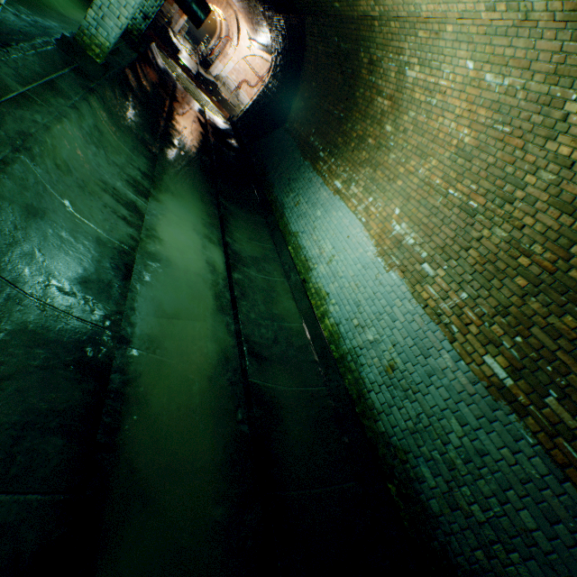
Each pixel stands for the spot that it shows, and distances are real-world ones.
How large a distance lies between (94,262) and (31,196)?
0.73 meters

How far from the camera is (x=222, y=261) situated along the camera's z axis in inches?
214

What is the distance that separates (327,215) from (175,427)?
17.2 ft

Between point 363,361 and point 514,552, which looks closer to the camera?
point 514,552

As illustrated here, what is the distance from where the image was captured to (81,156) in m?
3.57

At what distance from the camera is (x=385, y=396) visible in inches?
156

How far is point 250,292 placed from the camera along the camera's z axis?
5.20 metres

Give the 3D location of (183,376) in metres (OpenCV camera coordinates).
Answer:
(-1.12, 0.93, 3.06)

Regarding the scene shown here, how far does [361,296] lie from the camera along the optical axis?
4957mm

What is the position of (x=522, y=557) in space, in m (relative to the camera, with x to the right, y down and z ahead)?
(2.08, 2.40, 2.57)

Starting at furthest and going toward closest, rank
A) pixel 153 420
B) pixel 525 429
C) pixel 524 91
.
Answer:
1. pixel 524 91
2. pixel 525 429
3. pixel 153 420

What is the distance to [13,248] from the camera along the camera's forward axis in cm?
219

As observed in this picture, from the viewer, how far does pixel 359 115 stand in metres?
6.83

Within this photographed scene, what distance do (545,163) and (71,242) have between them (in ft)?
16.7

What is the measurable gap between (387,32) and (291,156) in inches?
164

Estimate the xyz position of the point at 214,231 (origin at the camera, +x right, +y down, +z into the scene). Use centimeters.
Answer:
(-156, -120, 604)

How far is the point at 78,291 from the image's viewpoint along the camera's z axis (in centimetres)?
256

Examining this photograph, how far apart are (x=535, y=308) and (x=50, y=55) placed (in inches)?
287

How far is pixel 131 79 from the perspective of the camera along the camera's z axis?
6895 millimetres

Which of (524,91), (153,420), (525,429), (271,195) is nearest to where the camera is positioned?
(153,420)

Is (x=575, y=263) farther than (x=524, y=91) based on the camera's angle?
No

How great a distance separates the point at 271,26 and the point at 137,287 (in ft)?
51.6

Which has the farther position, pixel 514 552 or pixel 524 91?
pixel 524 91
